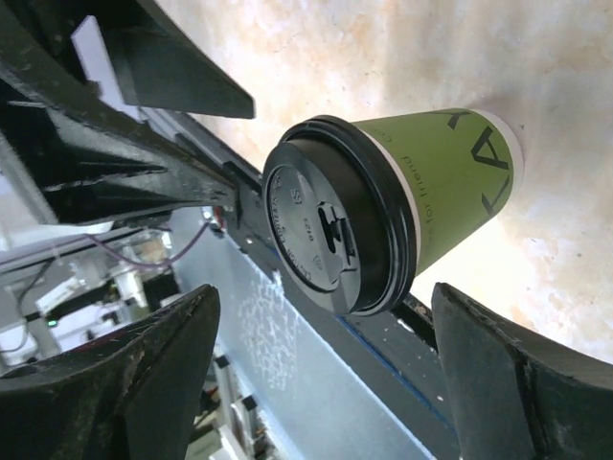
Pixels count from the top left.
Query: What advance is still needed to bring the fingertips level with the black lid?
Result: 0.023 m
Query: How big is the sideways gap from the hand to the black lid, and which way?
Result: 0.005 m right
